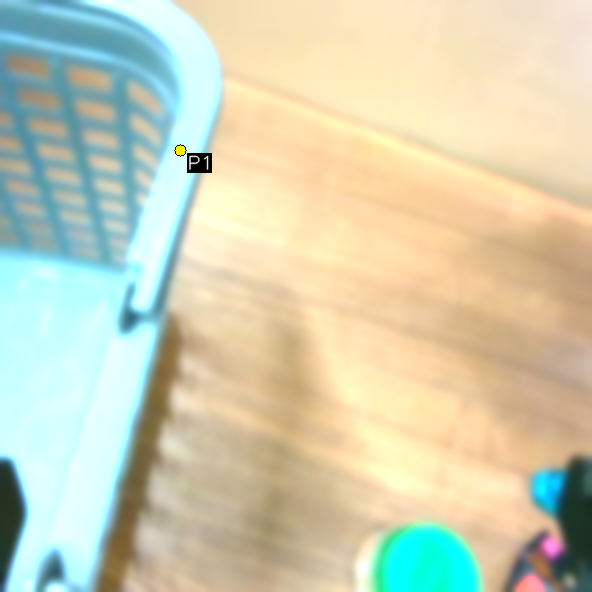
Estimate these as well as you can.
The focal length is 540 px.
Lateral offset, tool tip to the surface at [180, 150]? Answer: Left: 46 millimeters.
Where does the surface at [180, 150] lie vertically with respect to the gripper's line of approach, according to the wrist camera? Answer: Up: 30 millimeters.
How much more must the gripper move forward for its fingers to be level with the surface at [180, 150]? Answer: 154 millimeters.
